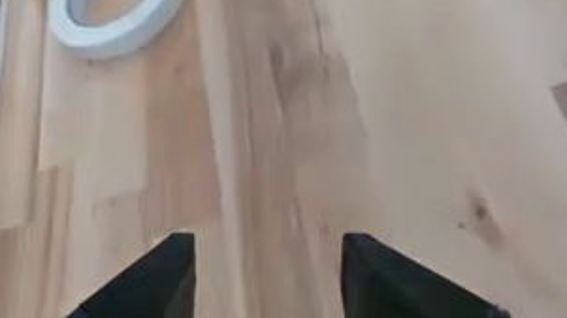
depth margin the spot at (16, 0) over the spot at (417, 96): 0.166 m
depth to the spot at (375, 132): 0.334 m
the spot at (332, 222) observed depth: 0.318 m
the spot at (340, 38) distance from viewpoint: 0.370 m
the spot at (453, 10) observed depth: 0.354 m
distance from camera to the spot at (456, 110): 0.325 m
